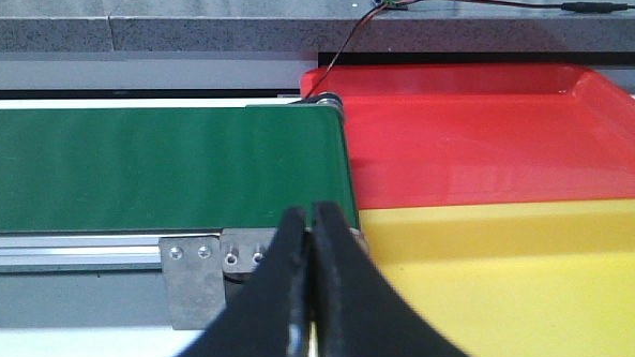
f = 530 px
The red tray near column 481, row 136 is on the left or the right of the end effector? right
Which way and how far, horizontally and vertically, to line the fingers up with the yellow tray near column 524, row 287? Give it in cm. right 13.5, down 16.0
Find the distance between the red tray near column 481, row 136 and the camera. Give it in cm. Just the number. 52.1
What forward advance puts the fingertips level with the yellow tray near column 524, row 287? Give it in cm. Just the number. 18.1
